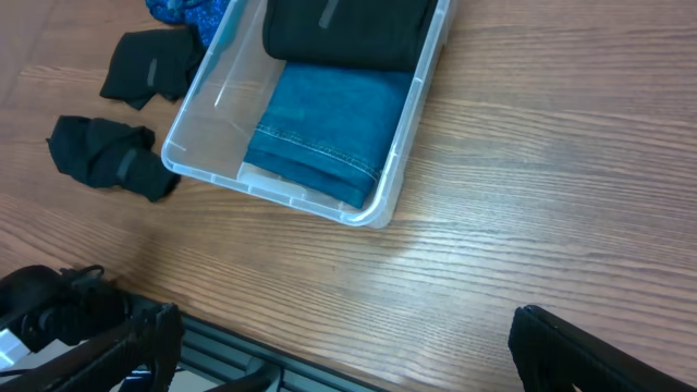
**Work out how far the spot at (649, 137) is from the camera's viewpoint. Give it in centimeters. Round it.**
About 39 centimeters.

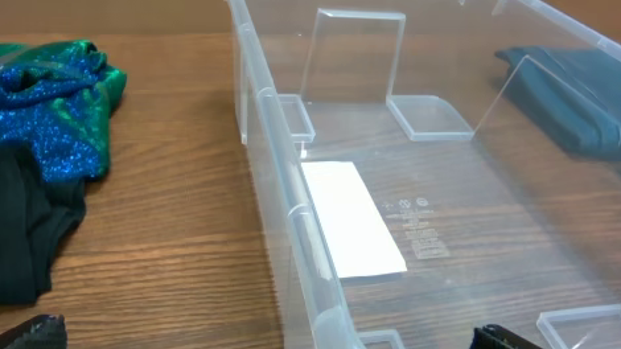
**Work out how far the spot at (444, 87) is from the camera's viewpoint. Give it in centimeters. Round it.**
About 50 centimeters.

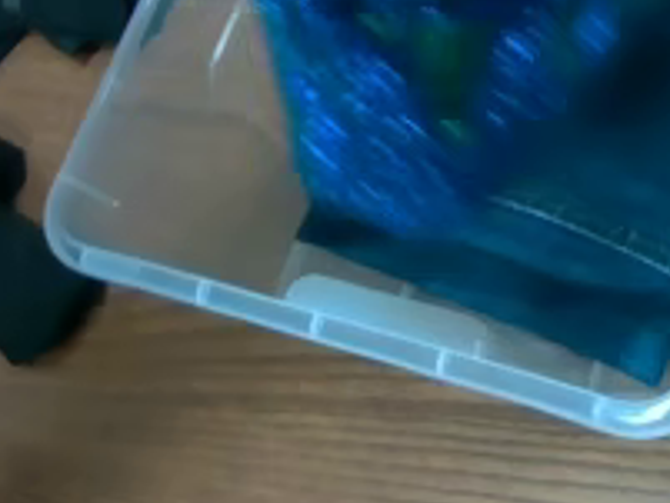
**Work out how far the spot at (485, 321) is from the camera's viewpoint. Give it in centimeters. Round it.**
About 47 centimeters.

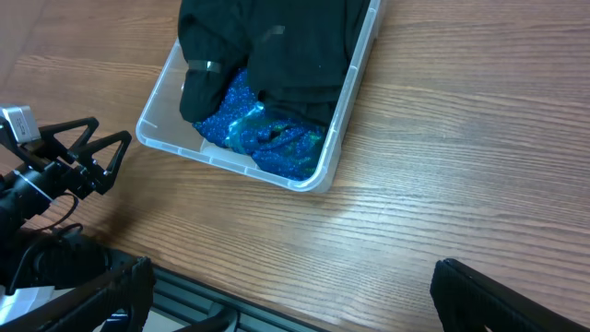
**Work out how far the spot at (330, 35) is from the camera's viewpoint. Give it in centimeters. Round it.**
About 38 centimeters.

